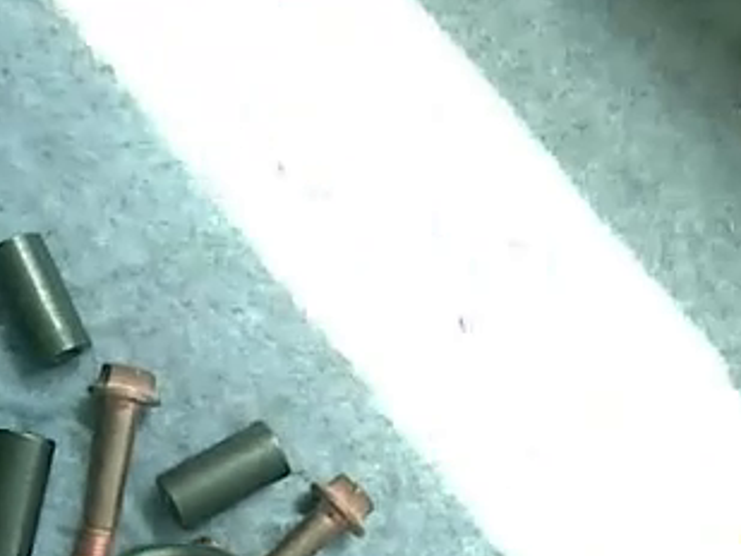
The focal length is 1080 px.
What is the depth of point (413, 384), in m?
0.32
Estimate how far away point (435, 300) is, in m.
0.33
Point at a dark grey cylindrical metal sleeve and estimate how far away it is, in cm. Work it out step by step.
Position in the image: (22, 267)
Endpoints: (8, 241), (67, 358)
Apparent span = √((67 − 8)² + (358 − 241)²) = 131 px
True span ≈ 3.5 cm
Distance from the camera = focal length × true span / apparent span = 1080 × 3.5 / 131 = 28.9 cm
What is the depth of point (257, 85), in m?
0.32
